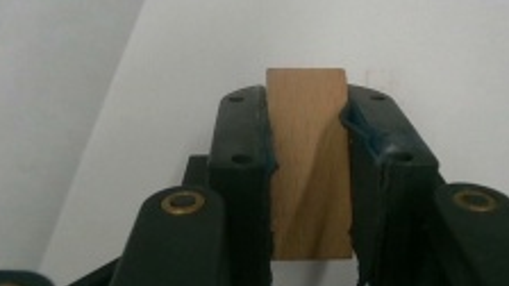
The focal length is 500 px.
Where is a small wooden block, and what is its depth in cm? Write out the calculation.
Position in the image: (305, 89)
Endpoints: (306, 70), (312, 258)
Apparent span = √((312 − 306)² + (258 − 70)²) = 188 px
True span ≈ 4.0 cm
Depth = focal length × true span / apparent span = 500 × 4.0 / 188 = 10.6 cm
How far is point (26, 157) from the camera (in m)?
0.119
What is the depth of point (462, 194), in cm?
8.0
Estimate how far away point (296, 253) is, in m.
0.103
